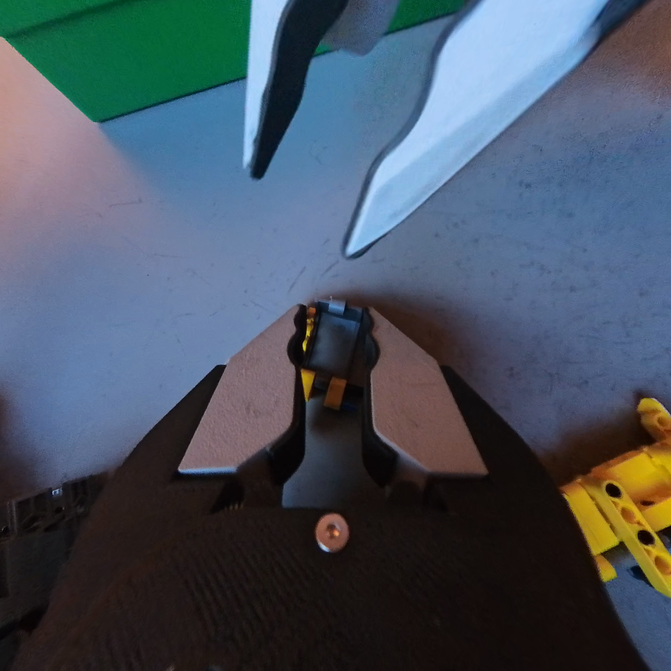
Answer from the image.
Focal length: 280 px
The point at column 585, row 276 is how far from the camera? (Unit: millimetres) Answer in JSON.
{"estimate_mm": 155}
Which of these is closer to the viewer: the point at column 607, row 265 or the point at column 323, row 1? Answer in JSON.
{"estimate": "point at column 323, row 1"}
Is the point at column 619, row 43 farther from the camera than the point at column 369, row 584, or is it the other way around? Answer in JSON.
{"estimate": "point at column 619, row 43"}
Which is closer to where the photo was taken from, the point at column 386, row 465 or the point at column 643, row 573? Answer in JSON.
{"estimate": "point at column 386, row 465"}
